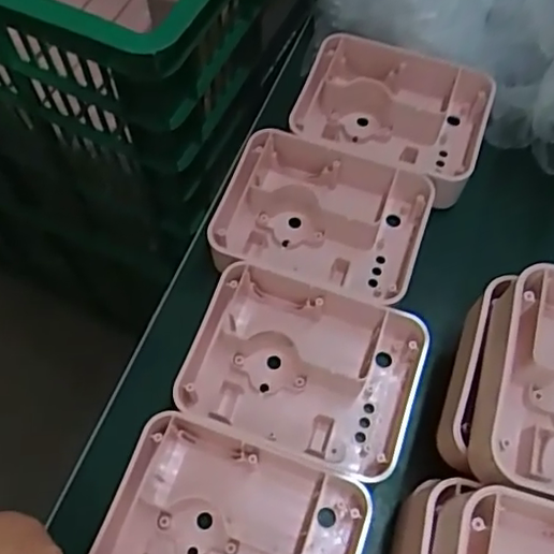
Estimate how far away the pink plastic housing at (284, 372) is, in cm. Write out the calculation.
Endpoints: (200, 323), (411, 407)
Actual size ~ 13.4 cm
Apparent size = sqrt((411 - 200)**2 + (407 - 323)**2) = 227 px
Focal length ~ 660 px
Distance = focal length * actual size / apparent size = 660 * 13.4 / 227 = 39.0 cm
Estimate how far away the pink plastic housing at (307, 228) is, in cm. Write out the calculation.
Endpoints: (223, 195), (418, 253)
Actual size ~ 13.6 cm
Apparent size = sqrt((418 - 223)**2 + (253 - 195)**2) = 203 px
Distance = focal length * actual size / apparent size = 660 * 13.6 / 203 = 44.2 cm
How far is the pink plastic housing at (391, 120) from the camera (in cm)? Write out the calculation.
Endpoints: (308, 73), (480, 149)
Actual size ~ 13.4 cm
Apparent size = sqrt((480 - 308)**2 + (149 - 73)**2) = 188 px
Distance = focal length * actual size / apparent size = 660 * 13.4 / 188 = 47.0 cm
